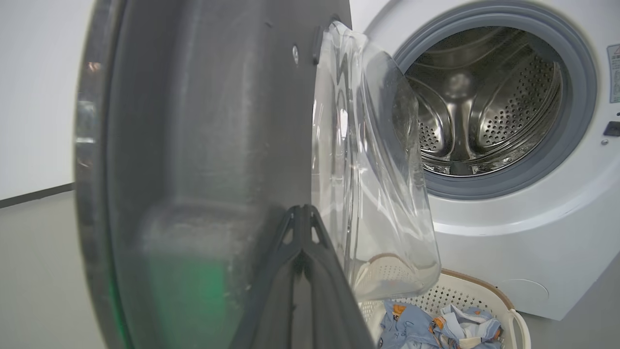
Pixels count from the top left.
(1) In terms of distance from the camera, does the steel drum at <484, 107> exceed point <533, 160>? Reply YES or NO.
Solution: YES
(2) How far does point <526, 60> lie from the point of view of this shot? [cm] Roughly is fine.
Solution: 53 cm, roughly.
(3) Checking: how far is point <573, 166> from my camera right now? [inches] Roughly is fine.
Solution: It's 14 in away.
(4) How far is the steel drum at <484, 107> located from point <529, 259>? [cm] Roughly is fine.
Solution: They're about 39 cm apart.
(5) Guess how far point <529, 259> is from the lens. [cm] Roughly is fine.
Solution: I'd say 45 cm.
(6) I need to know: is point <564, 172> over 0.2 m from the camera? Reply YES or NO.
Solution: YES
